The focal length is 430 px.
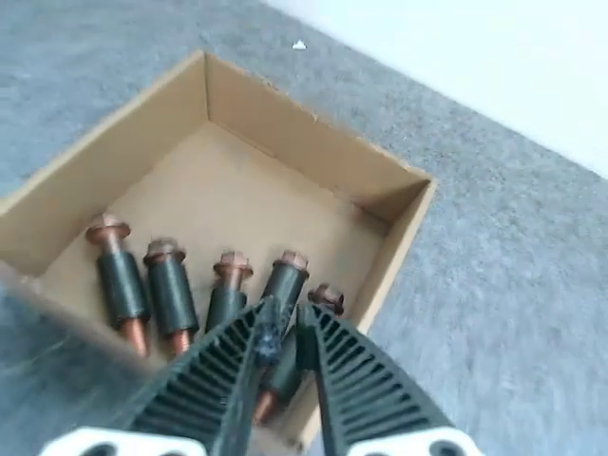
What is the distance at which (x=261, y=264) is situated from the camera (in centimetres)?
23.7

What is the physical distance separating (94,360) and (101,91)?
0.172 meters

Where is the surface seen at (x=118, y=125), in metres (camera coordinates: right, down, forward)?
(-0.094, -0.049, 0.205)

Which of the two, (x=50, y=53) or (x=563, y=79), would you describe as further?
(x=563, y=79)

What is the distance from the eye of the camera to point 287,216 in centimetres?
25.8

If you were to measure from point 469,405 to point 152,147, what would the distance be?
0.729 ft

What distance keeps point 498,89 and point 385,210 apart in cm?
15.8

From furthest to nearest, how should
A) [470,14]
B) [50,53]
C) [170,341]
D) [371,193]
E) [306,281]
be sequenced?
[470,14] > [50,53] > [371,193] > [306,281] > [170,341]

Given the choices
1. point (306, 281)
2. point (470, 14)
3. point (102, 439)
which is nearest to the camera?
point (102, 439)

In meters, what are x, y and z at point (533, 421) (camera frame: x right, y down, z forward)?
(0.117, 0.103, 0.229)

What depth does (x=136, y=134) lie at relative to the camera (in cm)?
22.3

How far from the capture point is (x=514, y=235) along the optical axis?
0.296 m

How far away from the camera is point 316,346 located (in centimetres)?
10.8

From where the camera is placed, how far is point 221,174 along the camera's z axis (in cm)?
26.0

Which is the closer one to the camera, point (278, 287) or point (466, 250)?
point (278, 287)

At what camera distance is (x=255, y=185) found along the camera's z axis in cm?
26.2

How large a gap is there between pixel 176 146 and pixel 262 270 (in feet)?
0.314

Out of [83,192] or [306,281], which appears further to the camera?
[306,281]

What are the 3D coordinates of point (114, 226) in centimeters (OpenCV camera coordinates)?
(-9.9, -0.1, 21.2)

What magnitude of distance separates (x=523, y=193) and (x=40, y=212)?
1.002 feet

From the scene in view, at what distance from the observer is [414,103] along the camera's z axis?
343 mm

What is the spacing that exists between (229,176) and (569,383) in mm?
233

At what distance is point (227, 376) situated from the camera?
94 mm
